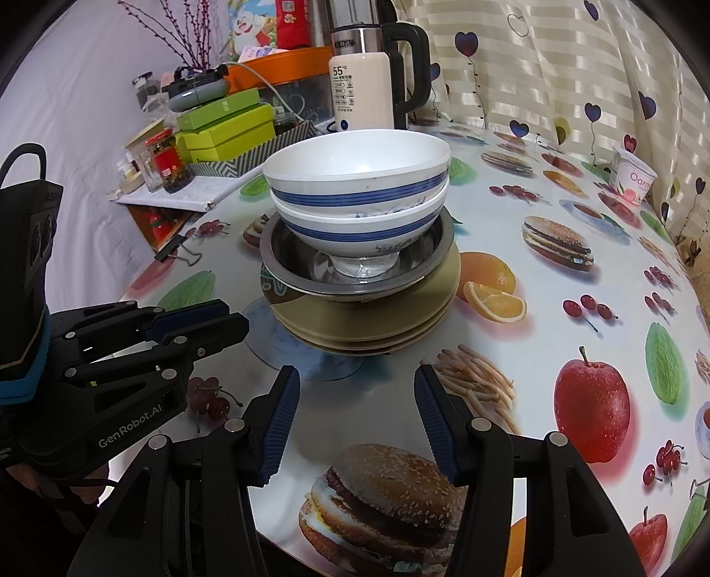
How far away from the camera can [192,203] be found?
0.40 metres

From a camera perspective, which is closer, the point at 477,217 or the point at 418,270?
the point at 418,270

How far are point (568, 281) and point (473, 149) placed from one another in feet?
1.07

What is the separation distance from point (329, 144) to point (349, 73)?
317 mm

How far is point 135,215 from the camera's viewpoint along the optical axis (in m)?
0.74

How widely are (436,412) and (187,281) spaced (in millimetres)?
279

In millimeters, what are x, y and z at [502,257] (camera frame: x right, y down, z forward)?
(139, -41, 226)

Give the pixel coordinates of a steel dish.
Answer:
(284, 262)

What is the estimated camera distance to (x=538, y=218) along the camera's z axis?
26.1 centimetres

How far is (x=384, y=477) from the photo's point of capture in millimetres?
130

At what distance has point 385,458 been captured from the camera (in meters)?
0.14

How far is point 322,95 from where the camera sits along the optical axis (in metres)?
0.56

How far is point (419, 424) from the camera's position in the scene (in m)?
0.15

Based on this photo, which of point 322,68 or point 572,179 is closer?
point 572,179

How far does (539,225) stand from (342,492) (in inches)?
12.51

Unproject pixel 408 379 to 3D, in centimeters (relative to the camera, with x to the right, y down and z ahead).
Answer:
(3.5, 5.0, 16.8)

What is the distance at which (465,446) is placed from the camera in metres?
0.07

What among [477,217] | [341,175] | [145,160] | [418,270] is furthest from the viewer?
[145,160]
